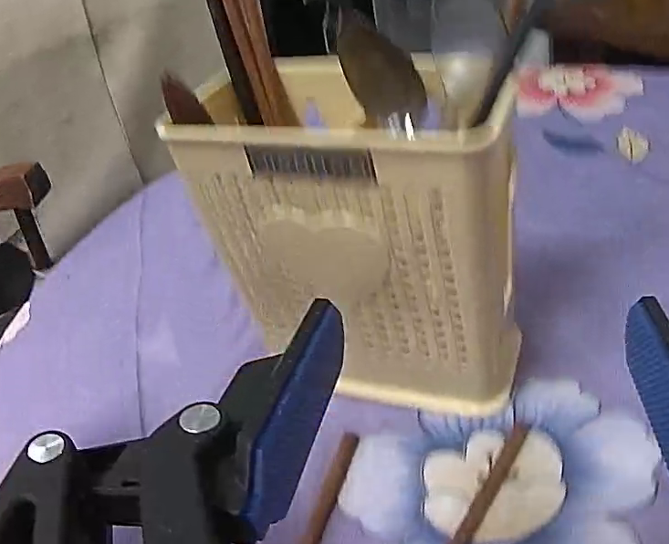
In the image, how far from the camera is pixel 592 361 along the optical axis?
269 mm

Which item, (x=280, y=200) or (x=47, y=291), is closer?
(x=280, y=200)

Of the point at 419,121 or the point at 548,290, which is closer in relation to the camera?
the point at 419,121

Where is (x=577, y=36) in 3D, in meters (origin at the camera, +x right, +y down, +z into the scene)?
(0.357, -0.350, 0.730)

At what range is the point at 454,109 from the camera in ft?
0.712

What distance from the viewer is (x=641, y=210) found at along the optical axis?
1.137 feet

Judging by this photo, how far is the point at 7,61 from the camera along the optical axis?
0.816 meters

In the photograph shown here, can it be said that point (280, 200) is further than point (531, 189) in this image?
No

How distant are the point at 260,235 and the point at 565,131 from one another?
329mm

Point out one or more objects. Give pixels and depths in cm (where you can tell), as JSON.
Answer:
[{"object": "cream plastic utensil holder", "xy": [383, 247], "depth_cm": 21.1}, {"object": "black-handled utensil", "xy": [529, 1]}]

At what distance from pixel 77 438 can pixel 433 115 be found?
10.92 inches

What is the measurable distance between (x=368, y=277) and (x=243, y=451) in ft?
0.494

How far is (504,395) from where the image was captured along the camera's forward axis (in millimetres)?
268

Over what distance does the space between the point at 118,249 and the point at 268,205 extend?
0.923 ft

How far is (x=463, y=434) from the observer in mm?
261

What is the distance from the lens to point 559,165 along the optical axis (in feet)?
1.351

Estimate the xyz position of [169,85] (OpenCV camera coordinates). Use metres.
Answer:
(-0.073, -0.074, 0.221)

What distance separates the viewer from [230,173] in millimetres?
221
